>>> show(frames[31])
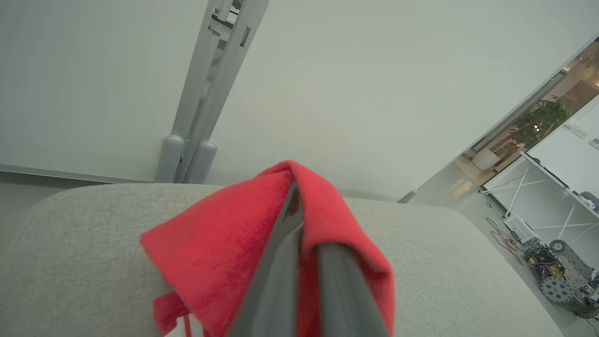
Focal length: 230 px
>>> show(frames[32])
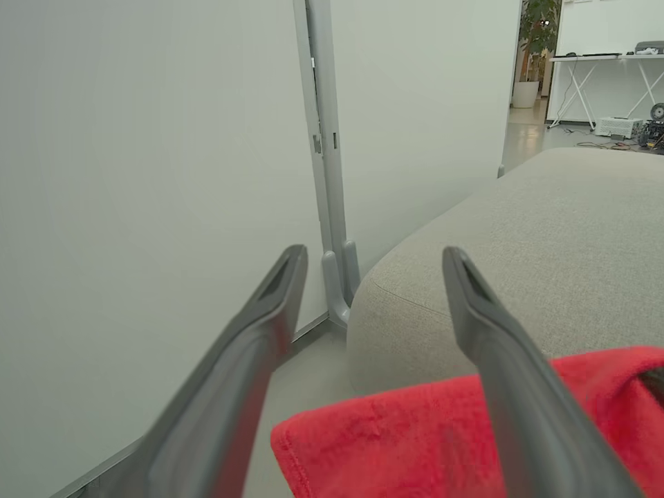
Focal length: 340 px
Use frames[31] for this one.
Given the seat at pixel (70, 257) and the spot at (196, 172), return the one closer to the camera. seat at pixel (70, 257)
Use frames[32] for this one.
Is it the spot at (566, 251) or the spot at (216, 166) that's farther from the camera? spot at (216, 166)
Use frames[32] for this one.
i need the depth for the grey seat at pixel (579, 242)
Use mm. 453
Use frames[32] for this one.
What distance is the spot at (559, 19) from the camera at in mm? 3034
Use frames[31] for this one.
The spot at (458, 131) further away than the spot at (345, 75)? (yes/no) yes
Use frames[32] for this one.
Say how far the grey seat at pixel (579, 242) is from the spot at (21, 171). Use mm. 716
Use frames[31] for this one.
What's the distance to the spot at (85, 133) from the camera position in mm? 432
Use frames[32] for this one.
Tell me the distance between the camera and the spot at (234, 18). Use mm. 500
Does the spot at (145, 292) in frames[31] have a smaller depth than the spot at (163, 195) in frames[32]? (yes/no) yes
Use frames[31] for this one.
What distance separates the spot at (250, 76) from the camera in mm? 458
